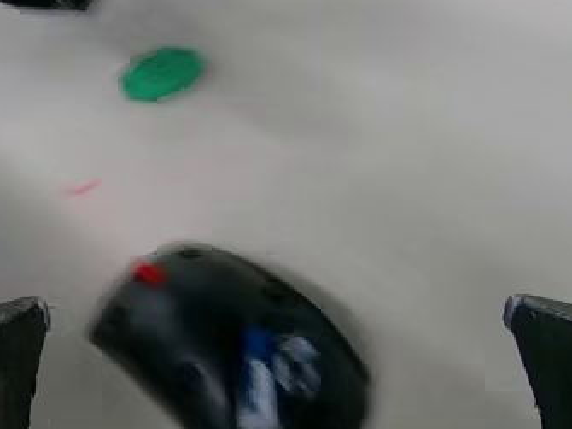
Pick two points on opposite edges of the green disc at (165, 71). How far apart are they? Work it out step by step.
Actual size ~ 4.6 cm
Edge pixels: (123, 90), (199, 57)
Size in pixels = sqrt((199 - 123)**2 + (90 - 57)**2) = 83 px
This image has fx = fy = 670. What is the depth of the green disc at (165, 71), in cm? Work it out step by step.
Depth = focal length * actual size / size in pixels = 670 * 4.6 / 83 = 37.1 cm
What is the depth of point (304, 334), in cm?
21.3
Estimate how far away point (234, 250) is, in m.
0.273
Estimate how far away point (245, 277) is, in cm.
23.0
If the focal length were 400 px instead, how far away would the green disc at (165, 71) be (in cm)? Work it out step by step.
Depth = focal length * actual size / size in pixels = 400 * 4.6 / 83 = 22.2 cm
